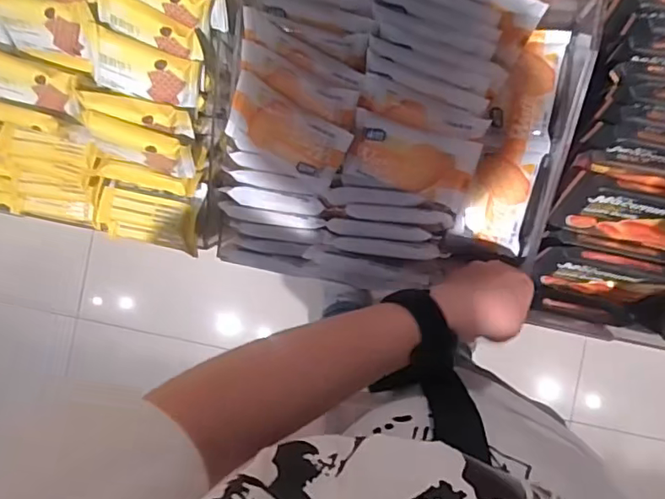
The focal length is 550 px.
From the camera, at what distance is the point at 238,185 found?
0.52 m

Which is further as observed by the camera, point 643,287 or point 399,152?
point 643,287

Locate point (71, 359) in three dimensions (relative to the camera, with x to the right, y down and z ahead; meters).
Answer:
(-0.653, 0.275, 1.376)

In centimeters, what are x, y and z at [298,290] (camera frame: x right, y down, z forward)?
(-8.3, 10.0, 134.2)

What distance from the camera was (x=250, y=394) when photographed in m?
0.31

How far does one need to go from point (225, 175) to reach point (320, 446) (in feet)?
1.00

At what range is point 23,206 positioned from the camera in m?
0.56

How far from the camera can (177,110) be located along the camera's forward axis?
0.47 meters

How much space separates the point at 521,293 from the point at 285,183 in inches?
8.98

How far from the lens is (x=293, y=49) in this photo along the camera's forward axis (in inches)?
17.92

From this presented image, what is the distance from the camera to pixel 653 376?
1.19 m

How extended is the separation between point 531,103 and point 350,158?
16.9cm

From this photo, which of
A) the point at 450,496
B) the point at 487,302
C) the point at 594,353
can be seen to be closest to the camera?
the point at 450,496

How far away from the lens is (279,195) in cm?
51.5

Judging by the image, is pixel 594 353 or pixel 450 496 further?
pixel 594 353

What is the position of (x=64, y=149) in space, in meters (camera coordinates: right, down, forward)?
(-0.247, -0.092, 0.507)

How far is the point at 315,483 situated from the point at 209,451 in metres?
0.06

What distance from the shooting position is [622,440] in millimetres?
1234

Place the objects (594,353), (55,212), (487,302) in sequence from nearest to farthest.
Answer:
(487,302) → (55,212) → (594,353)

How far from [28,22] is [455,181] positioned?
1.282 ft

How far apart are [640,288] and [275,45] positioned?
399 mm

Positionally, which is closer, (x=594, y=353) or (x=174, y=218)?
(x=174, y=218)

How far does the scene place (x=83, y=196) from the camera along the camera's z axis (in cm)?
53.8
